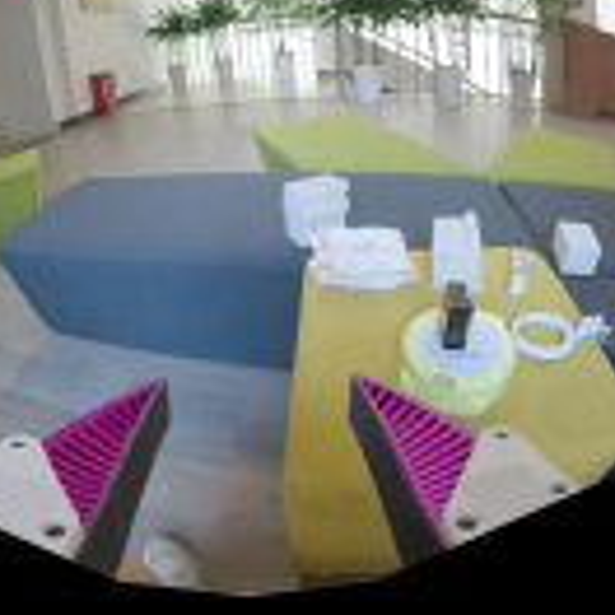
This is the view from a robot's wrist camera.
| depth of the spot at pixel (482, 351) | 0.4 meters |
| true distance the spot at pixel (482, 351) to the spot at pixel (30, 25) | 5.4 meters |
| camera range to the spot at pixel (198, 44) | 5.4 meters |
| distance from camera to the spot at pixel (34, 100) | 3.7 meters |
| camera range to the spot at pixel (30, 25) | 3.1 meters |
